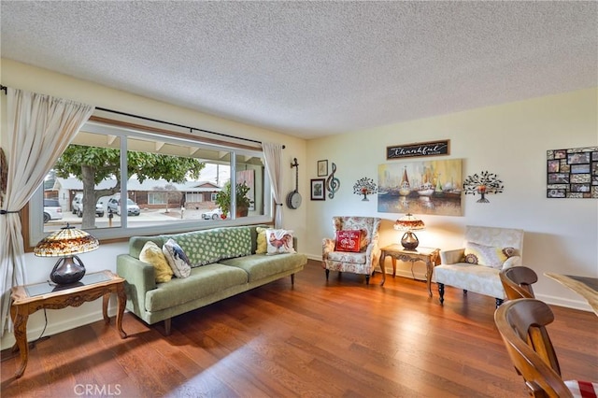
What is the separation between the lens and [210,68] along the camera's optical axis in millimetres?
2424

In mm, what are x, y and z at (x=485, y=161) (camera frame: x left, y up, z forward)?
(-2532, 514, 3529)

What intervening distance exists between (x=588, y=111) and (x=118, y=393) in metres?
5.10

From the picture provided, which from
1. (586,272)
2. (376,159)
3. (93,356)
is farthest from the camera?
(376,159)

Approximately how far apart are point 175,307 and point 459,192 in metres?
3.85

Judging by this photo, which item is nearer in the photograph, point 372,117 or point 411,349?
point 411,349

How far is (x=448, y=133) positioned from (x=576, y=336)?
2.67 metres

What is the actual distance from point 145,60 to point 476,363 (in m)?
3.66

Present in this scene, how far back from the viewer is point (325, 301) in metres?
3.18

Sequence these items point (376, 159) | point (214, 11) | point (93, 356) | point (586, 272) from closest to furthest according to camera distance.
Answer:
point (214, 11) < point (93, 356) < point (586, 272) < point (376, 159)

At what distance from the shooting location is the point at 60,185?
2.63 metres

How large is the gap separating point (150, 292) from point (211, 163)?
221 cm

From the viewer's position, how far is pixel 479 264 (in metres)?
3.18

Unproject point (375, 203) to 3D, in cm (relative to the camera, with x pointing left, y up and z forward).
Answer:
(-132, -7, 450)

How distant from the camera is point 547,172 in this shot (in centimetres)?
313

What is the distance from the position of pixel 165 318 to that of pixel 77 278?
814mm

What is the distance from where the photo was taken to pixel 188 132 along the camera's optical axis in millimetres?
3562

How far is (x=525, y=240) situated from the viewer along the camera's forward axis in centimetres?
327

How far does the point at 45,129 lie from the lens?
7.83 ft

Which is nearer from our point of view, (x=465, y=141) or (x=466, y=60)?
(x=466, y=60)

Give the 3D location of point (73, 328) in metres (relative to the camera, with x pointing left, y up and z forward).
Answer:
(2.19, -1.26, 2.53)

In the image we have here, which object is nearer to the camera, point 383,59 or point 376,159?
point 383,59

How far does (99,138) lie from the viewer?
9.39 feet
